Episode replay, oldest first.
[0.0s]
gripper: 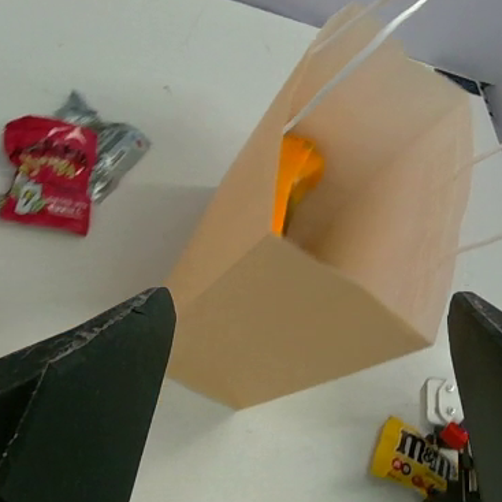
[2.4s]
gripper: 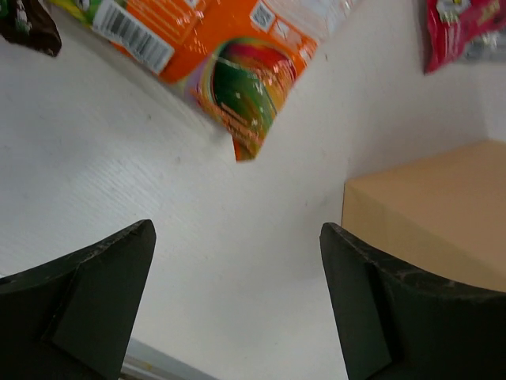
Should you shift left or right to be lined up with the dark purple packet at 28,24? Left
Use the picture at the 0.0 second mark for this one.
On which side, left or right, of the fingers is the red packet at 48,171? Left
